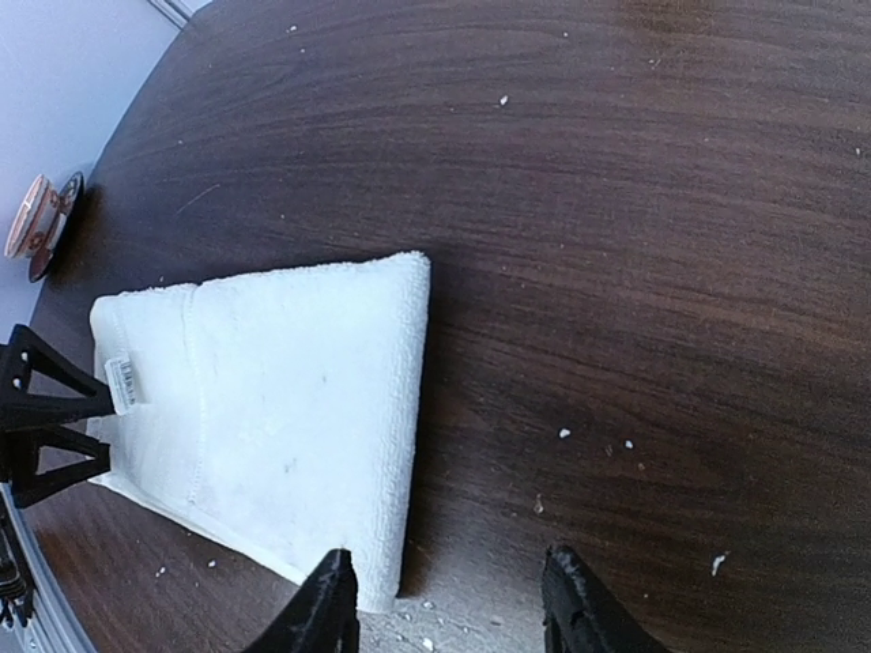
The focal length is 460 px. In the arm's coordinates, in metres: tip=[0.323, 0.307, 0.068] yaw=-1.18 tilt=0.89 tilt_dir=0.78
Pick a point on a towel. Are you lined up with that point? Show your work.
Towel: at (264, 436)
Spot straight below the gripper: (520, 546)
Offset right in the image ≈ -0.100 m
Offset up in the image ≈ 0.041 m
Image right, in the arm's axes = (cos(yaw), sin(yaw)) = (cos(-1.18), sin(-1.18)) = (0.381, -0.925)
Image up, in the arm's axes = (-sin(yaw), cos(yaw)) = (0.925, 0.381)
Move = offset right × image right + offset up × image up = -0.100 × (0.381, -0.925) + 0.041 × (0.925, 0.381) = (0.000, 0.108) m
New position = tip + move = (0.323, 0.307) + (0.000, 0.108) = (0.323, 0.415) m
Distance to move = √(0.000² + 0.108²) = 0.108 m
Lined up (within 0.02 m)? 0.108 ≥ 0.02, so no
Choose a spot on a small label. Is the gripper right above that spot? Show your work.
Small label: at (119, 367)
Spot straight below the gripper: (520, 546)
Offset right in the image ≈ -0.200 m
Offset up in the image ≈ 0.075 m
Image right, in the arm's axes = (cos(yaw), sin(yaw)) = (cos(-1.18), sin(-1.18)) = (0.381, -0.925)
Image up, in the arm's axes = (-sin(yaw), cos(yaw)) = (0.925, 0.381)
Move = offset right × image right + offset up × image up = -0.200 × (0.381, -0.925) + 0.075 × (0.925, 0.381) = (-0.007, 0.214) m
New position = tip + move = (0.323, 0.307) + (-0.007, 0.214) = (0.316, 0.521) m
Distance to move = √((-0.007)² + 0.214²) = 0.214 m
Lined up (within 0.02 m)? 0.214 ≥ 0.02, so no
